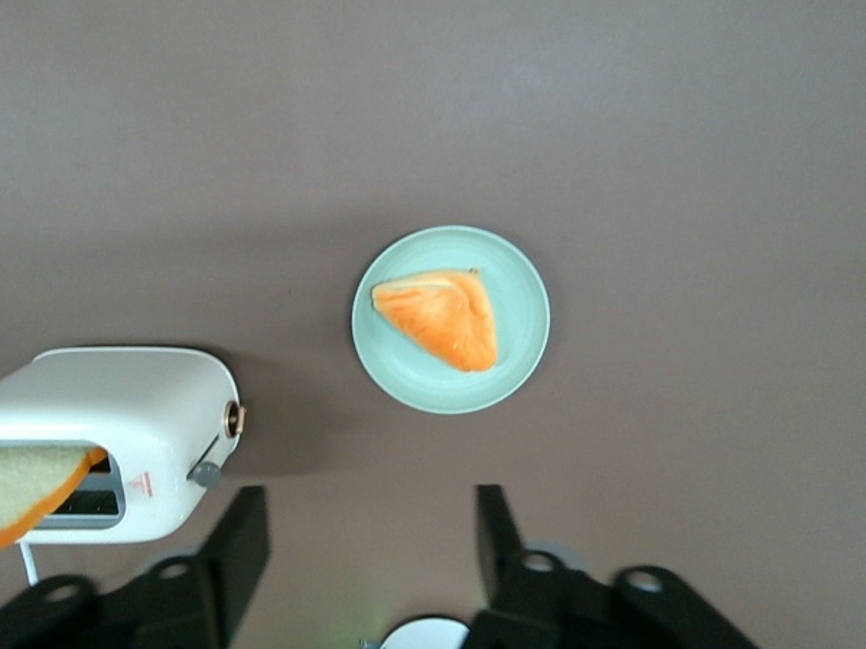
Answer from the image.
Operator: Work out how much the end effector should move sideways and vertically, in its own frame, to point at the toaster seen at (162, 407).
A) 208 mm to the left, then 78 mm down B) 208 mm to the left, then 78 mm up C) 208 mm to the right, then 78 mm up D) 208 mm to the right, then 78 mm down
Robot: A
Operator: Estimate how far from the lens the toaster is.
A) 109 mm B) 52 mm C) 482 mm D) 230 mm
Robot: C
